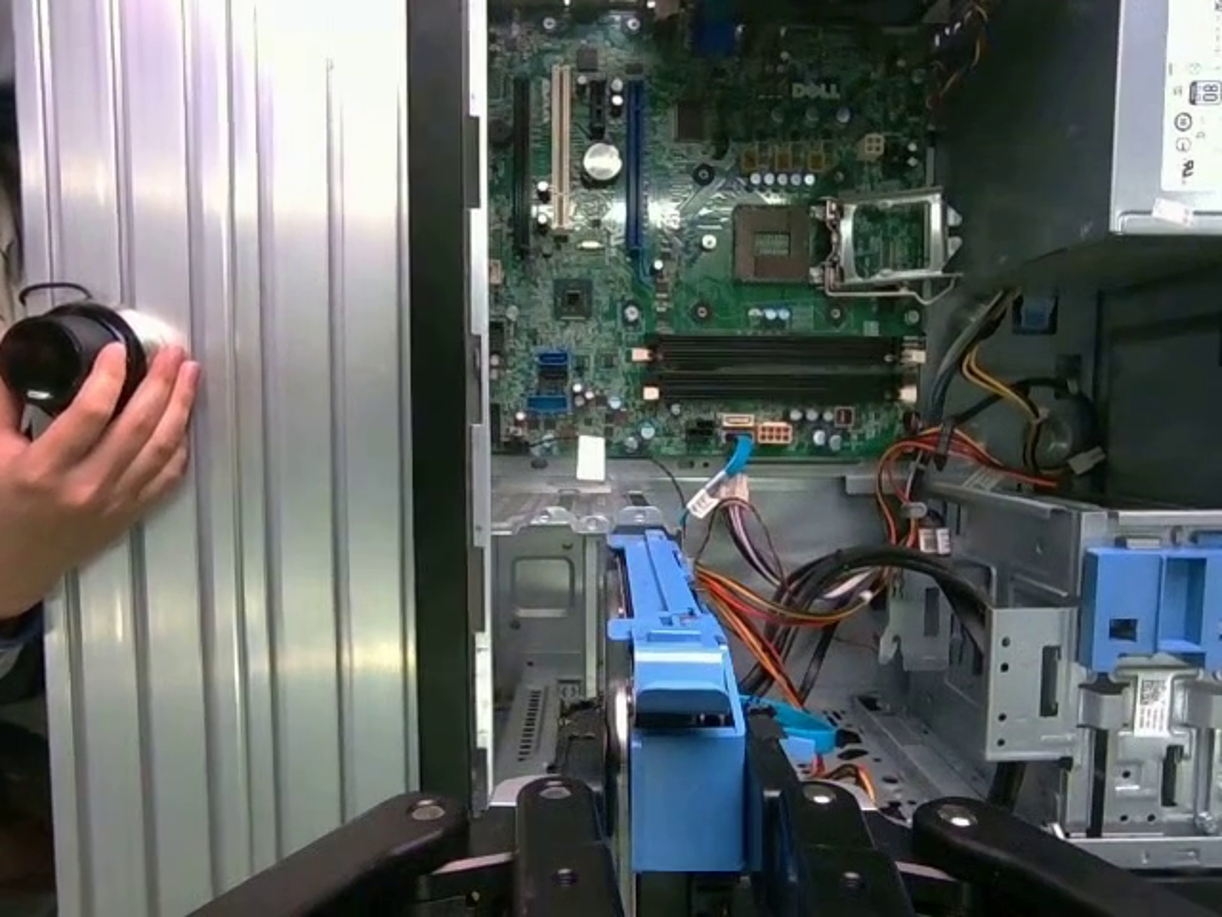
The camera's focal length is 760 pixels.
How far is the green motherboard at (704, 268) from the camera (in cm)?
41.3
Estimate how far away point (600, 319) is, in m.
0.41
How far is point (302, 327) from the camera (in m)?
0.43
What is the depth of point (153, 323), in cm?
42.6
